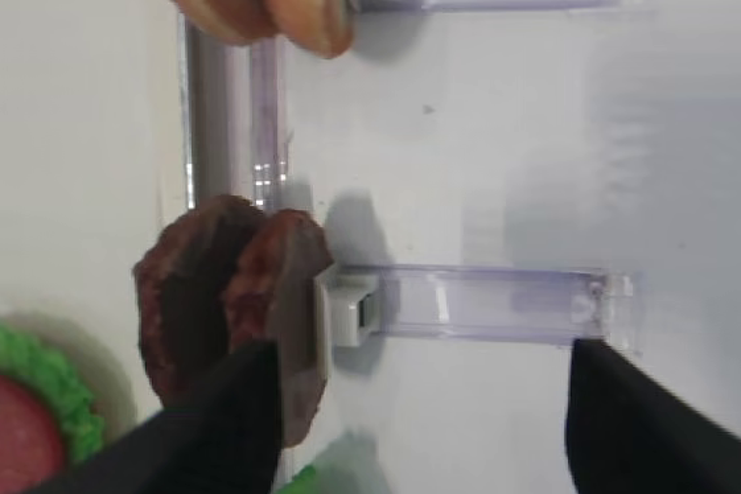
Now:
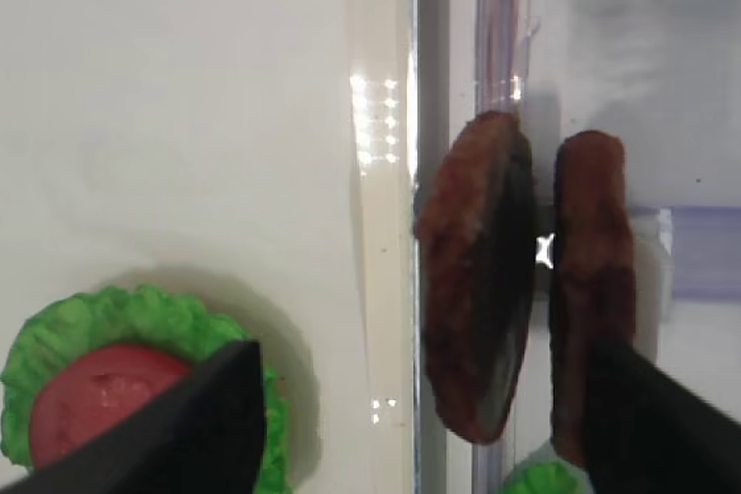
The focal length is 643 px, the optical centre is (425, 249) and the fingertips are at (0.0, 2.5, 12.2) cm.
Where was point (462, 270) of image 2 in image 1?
[153, 296]
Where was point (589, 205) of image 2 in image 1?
[250, 256]
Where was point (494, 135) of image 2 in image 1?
[206, 209]
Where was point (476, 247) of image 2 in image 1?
[167, 282]
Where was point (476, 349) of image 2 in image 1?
[176, 354]
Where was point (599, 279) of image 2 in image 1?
[239, 302]
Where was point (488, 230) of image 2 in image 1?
[186, 273]
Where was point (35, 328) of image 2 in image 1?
out of view
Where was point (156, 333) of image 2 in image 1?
[2, 363]
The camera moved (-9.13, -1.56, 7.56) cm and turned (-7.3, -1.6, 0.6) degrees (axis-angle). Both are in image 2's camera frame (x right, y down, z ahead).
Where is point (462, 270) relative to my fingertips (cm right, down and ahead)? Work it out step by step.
Match in image 1: (153, 296)
Lens distortion: small
Corrected for the turn = (153, 296) rotated by (7.3, 1.6, -0.6) degrees = (174, 217)
Shift in x = 174 - 462 = -288 px
Pixels from centre = 174 - 425 = -251 px
Depth = (focal length × move right - pixels from centre × move ahead) / shift = (643 × (-9.13) - (-251) × 7.56) / (-288) = (-5870.59 - (-1897.56)) / (-288) = -3973.03 / (-288) = 13.8 cm
Right of the camera = (x - centre x) × depth / focal length = (462 - 425) × 13.8 / 643 = 0.8 cm
Down from the camera = (y - centre y) × depth / focal length = (270 - 249) × 13.8 / 643 = 0.5 cm
Offset = (right, down, depth) - fingertips = (0.8, 0.5, 13.8) - (0.0, 2.5, 12.2) = (0.8, -2.0, 1.6) cm
If I closed now, would that point be between the fingertips? no
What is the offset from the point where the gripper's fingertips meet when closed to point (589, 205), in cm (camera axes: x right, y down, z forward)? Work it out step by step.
Match in image 1: (250, 256)
Lens distortion: small
Corrected for the turn = (250, 256) rotated by (7.3, 1.6, -0.6) degrees = (268, 176)
Shift in x = 268 - 589 = -321 px
Pixels from centre = 268 - 425 = -157 px
Depth = (focal length × move right - pixels from centre × move ahead) / shift = (643 × (-9.13) - (-157) × 7.56) / (-321) = (-5870.59 - (-1186.92)) / (-321) = -4683.67 / (-321) = 14.6 cm
Right of the camera = (x - centre x) × depth / focal length = (589 - 425) × 14.6 / 643 = 3.7 cm
Down from the camera = (y - centre y) × depth / focal length = (205 - 249) × 14.6 / 643 = -1.0 cm
Offset = (right, down, depth) - fingertips = (3.7, -1.0, 14.6) - (0.0, 2.5, 12.2) = (3.7, -3.5, 2.4) cm
If I closed now, would that point be between the fingertips? no
